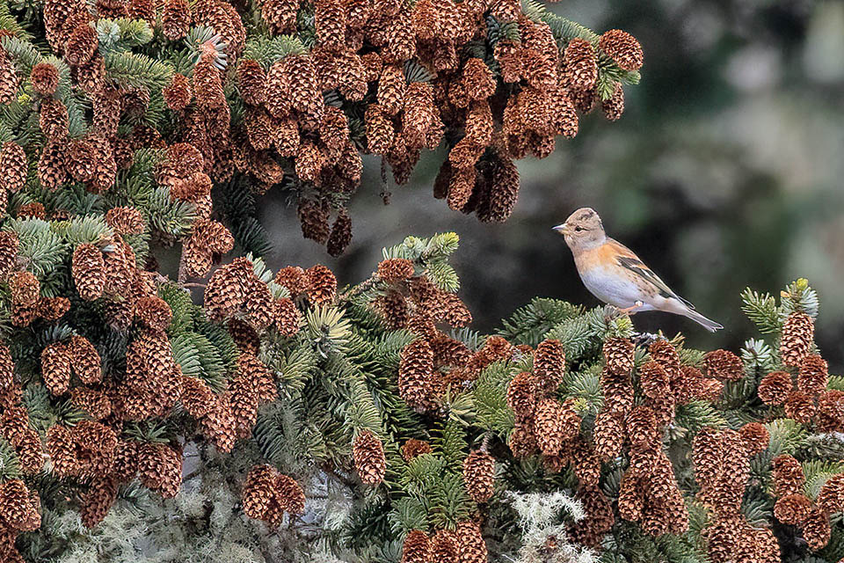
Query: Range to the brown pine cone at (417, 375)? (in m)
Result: 1.254 metres.
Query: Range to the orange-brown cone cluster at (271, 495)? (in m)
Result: 1.193 metres.
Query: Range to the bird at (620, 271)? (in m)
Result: 1.525 metres.
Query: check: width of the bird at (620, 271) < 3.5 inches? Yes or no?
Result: Yes.
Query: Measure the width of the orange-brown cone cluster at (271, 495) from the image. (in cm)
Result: 4.4 centimetres.
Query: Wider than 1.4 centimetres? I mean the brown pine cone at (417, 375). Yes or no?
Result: Yes.
